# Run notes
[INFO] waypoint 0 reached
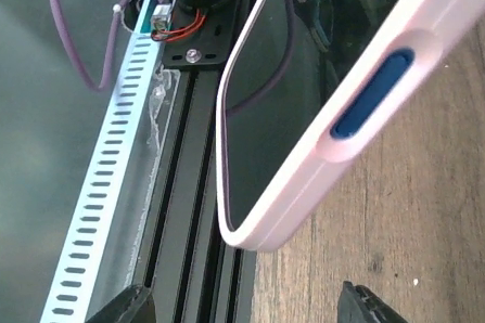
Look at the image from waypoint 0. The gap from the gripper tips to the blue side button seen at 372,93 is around 6 cm.
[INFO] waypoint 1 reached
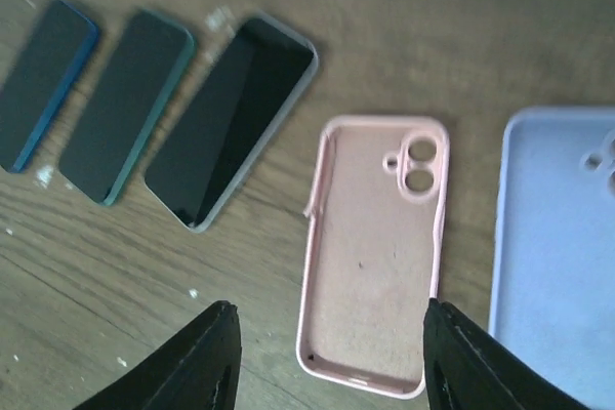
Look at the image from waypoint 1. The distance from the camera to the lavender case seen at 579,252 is 20 cm.
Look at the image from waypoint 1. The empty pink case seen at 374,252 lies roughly 14 cm from the fingertips.
